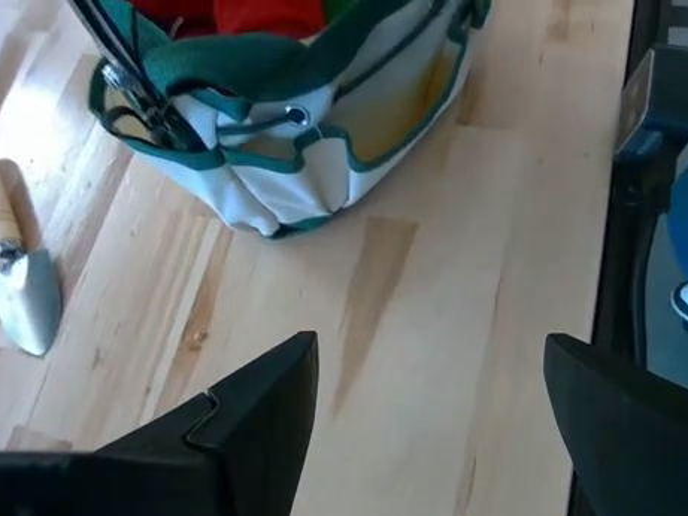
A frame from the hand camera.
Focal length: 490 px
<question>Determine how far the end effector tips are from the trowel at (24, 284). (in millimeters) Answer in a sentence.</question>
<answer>I estimate 324 millimetres.</answer>
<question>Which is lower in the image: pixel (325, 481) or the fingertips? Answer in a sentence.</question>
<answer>In the image, pixel (325, 481) appears lower than the fingertips.</answer>
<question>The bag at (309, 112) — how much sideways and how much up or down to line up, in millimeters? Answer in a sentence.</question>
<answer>Move 39 millimetres left and 50 millimetres up to align with the bag at (309, 112).</answer>
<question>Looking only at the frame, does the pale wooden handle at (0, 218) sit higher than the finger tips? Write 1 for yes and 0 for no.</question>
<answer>1.</answer>
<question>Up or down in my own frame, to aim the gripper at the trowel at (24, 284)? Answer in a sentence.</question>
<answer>For pointing at the trowel at (24, 284), the required vertical shift in the tool frame is down.</answer>
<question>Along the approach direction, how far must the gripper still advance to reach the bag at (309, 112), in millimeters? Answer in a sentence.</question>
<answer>It's 97 millimetres.</answer>
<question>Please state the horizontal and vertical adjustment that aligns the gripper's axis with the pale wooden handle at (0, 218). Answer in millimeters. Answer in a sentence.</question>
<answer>In the tool frame, pointing the fingers straight at the pale wooden handle at (0, 218) calls for a shift of 274 millimetres left and 22 millimetres down.</answer>
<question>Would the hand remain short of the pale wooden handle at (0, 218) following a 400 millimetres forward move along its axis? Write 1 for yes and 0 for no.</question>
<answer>0</answer>
